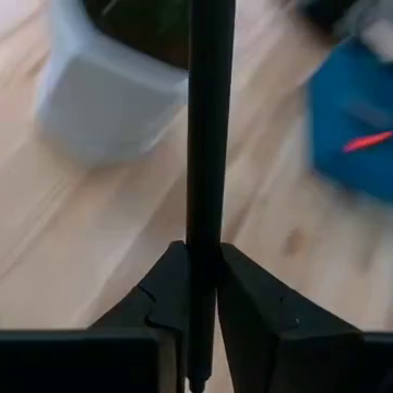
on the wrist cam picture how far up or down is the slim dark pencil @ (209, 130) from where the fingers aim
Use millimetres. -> up: 42
